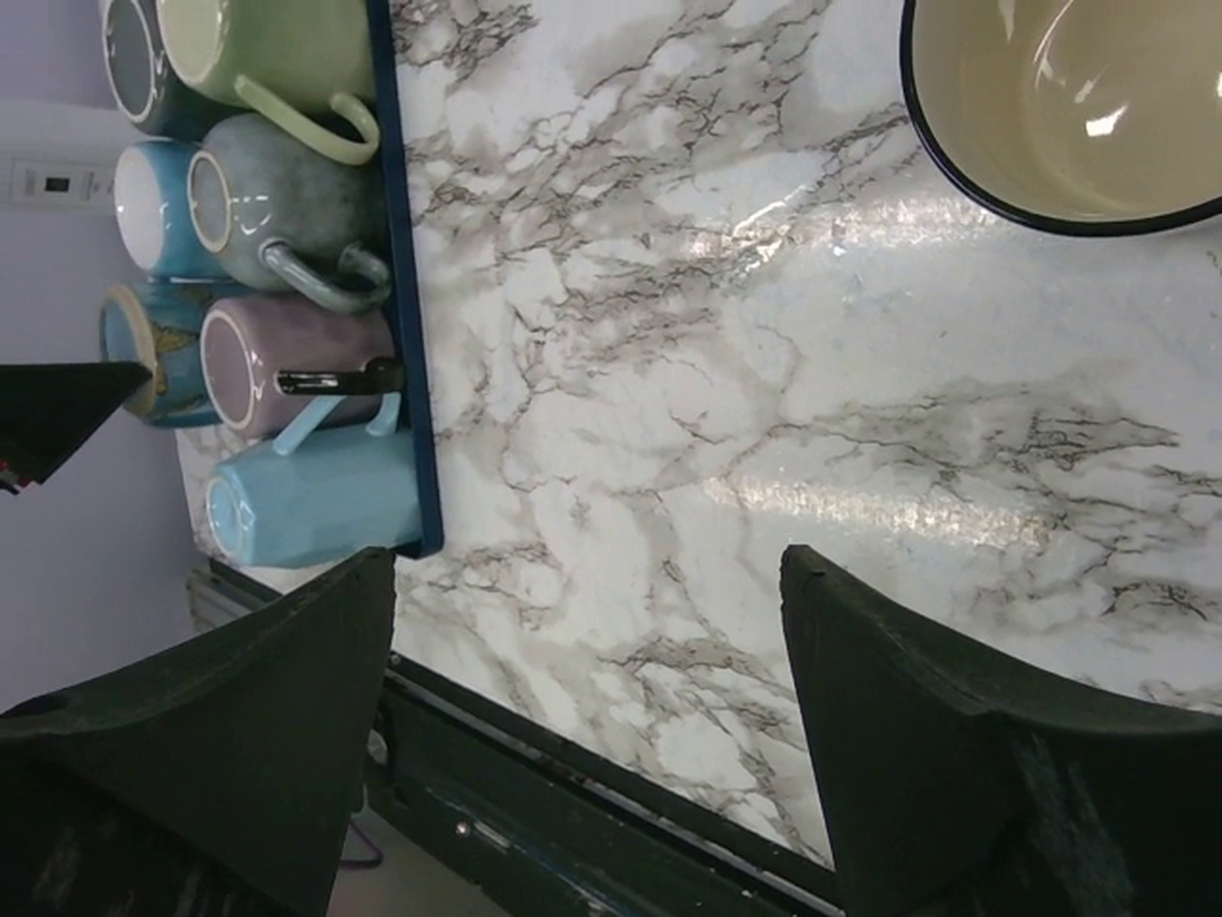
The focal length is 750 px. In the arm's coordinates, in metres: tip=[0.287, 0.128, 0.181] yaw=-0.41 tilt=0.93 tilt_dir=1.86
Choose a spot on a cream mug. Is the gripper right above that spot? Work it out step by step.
Cream mug: at (1070, 115)
Spot straight below the gripper: (903, 440)
Offset right in the image ≈ 0.045 m
Offset up in the image ≈ 0.103 m
Image right, in the arm's axes = (cos(yaw), sin(yaw)) = (cos(-0.41), sin(-0.41)) = (0.917, -0.399)
Image up, in the arm's axes = (-sin(yaw), cos(yaw)) = (0.399, 0.917)
Move = offset right * image right + offset up * image up = 0.045 * (0.917, -0.399) + 0.103 * (0.399, 0.917) = (0.082, 0.076) m
Goal = tip + move = (0.287, 0.128) + (0.082, 0.076) = (0.369, 0.204) m
Length of the move = sqrt(0.082^2 + 0.076^2) = 0.112 m
Lined up (within 0.02 m)? 0.112 >= 0.02, so no
